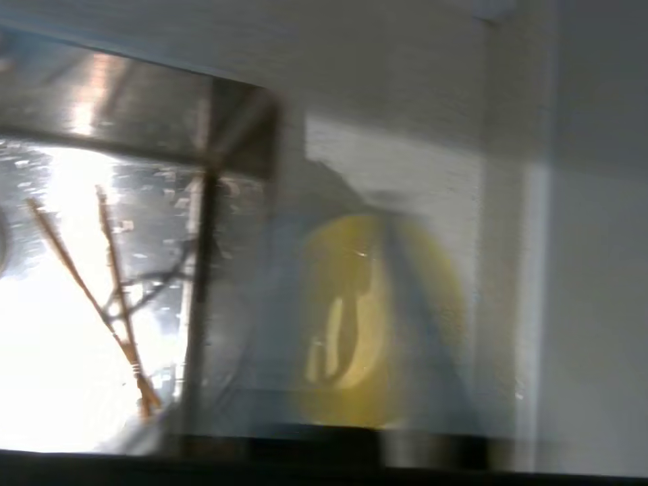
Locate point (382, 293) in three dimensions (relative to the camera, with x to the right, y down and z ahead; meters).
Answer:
(0.039, 0.035, 0.301)

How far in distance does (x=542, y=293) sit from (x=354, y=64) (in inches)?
8.23

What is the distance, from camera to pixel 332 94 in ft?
0.974

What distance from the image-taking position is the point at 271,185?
290mm

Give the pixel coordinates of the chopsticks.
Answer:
(131, 350)

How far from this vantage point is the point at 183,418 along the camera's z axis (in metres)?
0.441

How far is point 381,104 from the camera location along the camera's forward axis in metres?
0.312

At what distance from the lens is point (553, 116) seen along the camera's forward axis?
31.4 centimetres

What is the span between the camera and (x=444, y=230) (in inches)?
12.82

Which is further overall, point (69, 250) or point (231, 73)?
point (69, 250)

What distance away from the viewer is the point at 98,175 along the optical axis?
16.61 inches

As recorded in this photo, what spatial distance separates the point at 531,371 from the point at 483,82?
22.1 cm

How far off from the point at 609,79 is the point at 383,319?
225mm

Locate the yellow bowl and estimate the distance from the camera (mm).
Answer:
(353, 316), 292 mm

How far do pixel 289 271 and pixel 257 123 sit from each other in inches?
4.49

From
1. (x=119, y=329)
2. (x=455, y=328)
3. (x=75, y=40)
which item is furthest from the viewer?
(x=119, y=329)

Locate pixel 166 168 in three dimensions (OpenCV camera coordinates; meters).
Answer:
(-0.166, -0.078, 0.445)

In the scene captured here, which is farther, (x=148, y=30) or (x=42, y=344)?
(x=42, y=344)

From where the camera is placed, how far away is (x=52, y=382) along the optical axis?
0.400 metres
